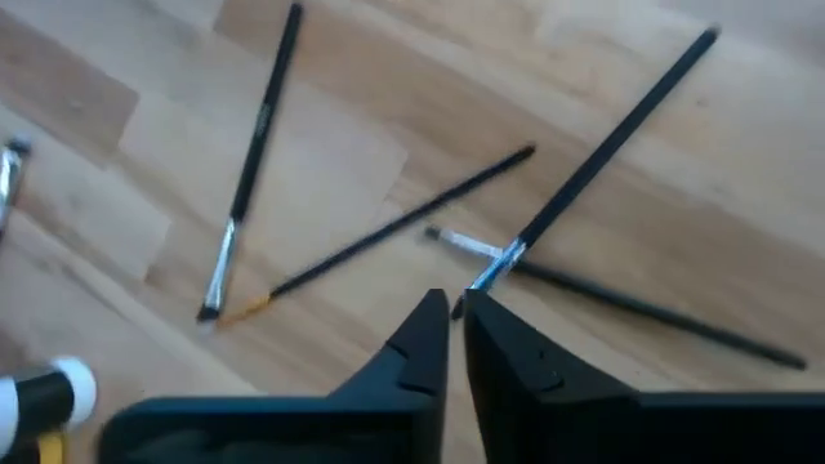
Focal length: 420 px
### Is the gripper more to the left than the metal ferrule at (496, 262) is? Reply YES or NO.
YES.

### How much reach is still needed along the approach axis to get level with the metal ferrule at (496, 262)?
5.5 cm.

